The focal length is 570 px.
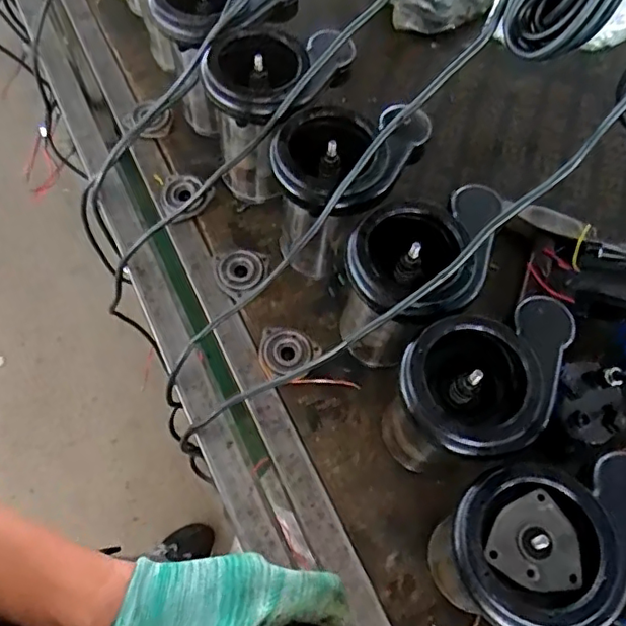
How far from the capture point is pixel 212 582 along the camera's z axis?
32.2cm

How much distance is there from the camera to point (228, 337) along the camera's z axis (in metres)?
0.652

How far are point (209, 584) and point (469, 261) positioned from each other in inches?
13.23

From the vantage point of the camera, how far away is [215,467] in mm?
594

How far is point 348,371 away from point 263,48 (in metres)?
0.373

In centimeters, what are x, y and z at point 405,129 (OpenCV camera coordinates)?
(9.7, -19.3, 60.2)

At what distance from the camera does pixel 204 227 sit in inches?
28.55

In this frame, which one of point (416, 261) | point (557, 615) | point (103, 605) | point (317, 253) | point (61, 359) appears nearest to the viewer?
point (103, 605)

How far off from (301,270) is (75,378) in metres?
0.970

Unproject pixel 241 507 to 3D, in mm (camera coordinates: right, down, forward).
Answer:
(-73, 199, 585)

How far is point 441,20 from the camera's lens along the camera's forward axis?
884 millimetres

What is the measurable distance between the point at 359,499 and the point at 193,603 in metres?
0.304

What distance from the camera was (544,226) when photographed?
72.0cm

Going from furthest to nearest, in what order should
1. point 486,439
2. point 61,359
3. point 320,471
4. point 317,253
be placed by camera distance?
point 61,359 > point 317,253 > point 320,471 > point 486,439

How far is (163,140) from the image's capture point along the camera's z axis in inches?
30.82

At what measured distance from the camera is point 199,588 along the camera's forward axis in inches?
12.56

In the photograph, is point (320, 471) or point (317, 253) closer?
point (320, 471)

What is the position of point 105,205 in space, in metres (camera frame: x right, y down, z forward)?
(-0.261, -0.136, 0.723)

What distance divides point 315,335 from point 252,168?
0.217 m

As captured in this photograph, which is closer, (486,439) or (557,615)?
(557,615)

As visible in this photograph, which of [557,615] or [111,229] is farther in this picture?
[111,229]

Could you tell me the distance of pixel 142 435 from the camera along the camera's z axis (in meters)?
1.404

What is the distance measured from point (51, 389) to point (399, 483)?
112.9 cm
